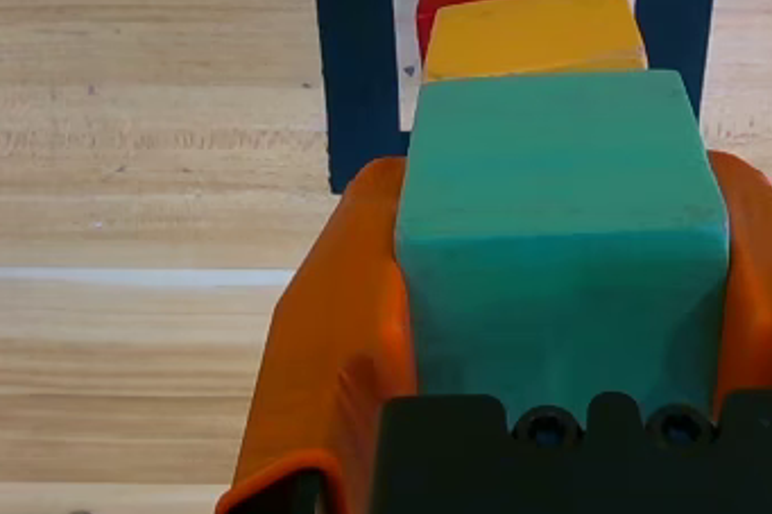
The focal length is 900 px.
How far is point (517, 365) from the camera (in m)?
0.121
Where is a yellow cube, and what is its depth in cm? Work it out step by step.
Location: (562, 28)
Endpoints: (433, 37), (634, 26)
Apparent size = √((634 - 433)² + (37 - 26)²) = 201 px
Physical size ≈ 3.9 cm
Depth = focal length · physical size / apparent size = 900 · 3.9 / 201 = 17.5 cm
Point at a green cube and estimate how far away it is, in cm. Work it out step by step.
Location: (562, 211)
Endpoints: (397, 252), (727, 241)
Apparent size = √((727 - 397)² + (252 - 241)²) = 330 px
Physical size ≈ 4.1 cm
Depth = focal length · physical size / apparent size = 900 · 4.1 / 330 = 11.2 cm
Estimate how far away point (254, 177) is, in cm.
25.4
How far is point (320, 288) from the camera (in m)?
0.109
